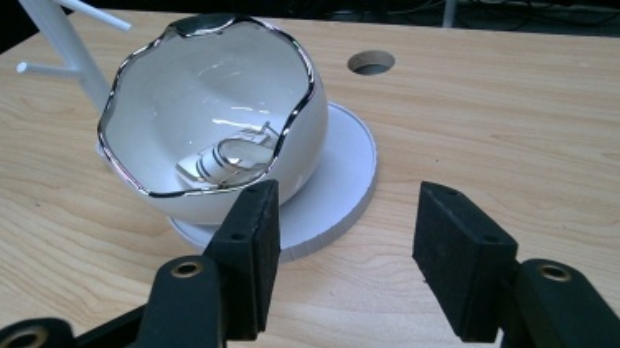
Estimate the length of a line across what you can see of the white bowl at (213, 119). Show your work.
True size ≈ 12.3 cm
Edge pixels: (130, 187), (306, 53)
Size in pixels = √((306 − 130)² + (187 − 53)²) = 221 px
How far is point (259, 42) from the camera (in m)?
0.227
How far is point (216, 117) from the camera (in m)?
0.266
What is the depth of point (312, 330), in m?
0.203
